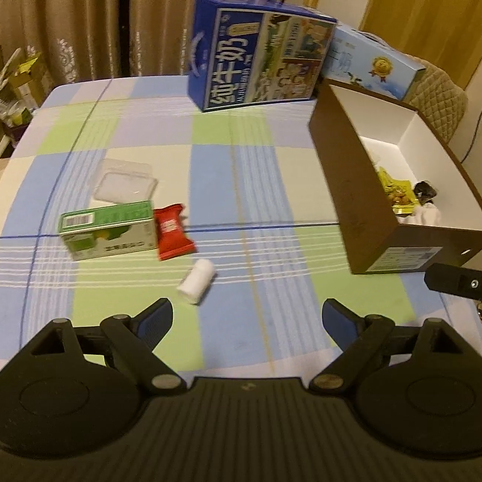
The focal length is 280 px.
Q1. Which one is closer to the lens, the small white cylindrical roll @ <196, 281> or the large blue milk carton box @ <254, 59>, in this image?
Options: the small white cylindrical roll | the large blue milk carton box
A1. the small white cylindrical roll

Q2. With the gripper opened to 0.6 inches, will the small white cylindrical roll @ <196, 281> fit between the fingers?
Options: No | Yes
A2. No

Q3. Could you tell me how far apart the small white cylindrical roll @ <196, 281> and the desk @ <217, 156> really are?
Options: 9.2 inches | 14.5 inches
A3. 9.2 inches

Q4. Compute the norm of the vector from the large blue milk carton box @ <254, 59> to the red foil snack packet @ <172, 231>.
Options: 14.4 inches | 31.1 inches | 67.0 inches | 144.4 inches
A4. 14.4 inches

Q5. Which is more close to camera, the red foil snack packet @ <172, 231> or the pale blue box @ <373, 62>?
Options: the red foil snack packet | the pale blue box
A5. the red foil snack packet

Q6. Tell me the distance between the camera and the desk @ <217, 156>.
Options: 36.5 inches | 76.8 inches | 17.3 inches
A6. 17.3 inches

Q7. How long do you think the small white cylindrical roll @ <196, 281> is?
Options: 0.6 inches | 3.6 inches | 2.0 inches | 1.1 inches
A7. 2.0 inches

